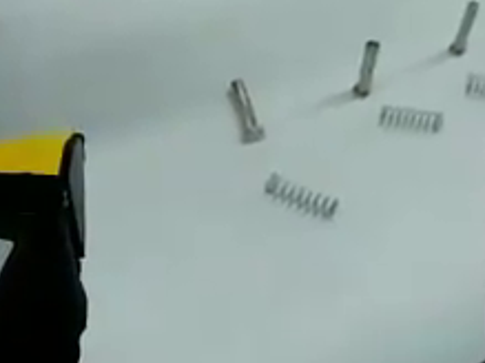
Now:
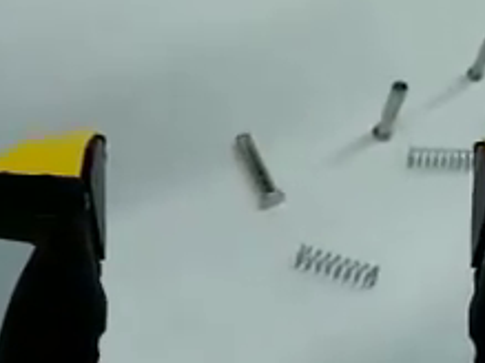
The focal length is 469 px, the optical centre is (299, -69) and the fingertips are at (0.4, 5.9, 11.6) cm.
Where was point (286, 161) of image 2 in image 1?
[271, 107]
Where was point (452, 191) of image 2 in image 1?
[421, 147]
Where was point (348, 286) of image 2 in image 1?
[310, 216]
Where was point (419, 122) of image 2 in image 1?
[394, 85]
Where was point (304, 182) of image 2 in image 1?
[285, 125]
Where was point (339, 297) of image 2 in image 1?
[301, 225]
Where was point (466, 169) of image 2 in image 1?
[433, 132]
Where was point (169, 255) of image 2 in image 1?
[158, 176]
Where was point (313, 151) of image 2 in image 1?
[297, 101]
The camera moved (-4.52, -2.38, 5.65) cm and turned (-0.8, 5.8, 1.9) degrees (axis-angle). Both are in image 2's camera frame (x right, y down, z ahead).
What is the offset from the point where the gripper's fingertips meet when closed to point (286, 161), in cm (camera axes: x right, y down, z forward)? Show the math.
Same point in image 1: (271, 107)
Lens distortion: too large to triangulate
Depth ≈ 30.7 cm
Right of the camera ≈ -0.9 cm
Down from the camera ≈ 16.5 cm
Offset = (right, down, depth) − fingertips = (-0.9, 16.5, 30.7) − (0.4, 5.9, 11.6) = (-1.3, 10.6, 19.1) cm
If I closed now, would that point be between the fingertips? no
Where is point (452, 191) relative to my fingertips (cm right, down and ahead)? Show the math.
Same point in image 1: (421, 147)
Lens distortion: too large to triangulate
Depth ≈ 28.9 cm
Right of the camera ≈ 11.1 cm
Down from the camera ≈ 18.8 cm
Offset = (right, down, depth) − fingertips = (11.1, 18.8, 28.9) − (0.4, 5.9, 11.6) = (10.7, 12.9, 17.3) cm
If I closed now, would that point be between the fingertips? no
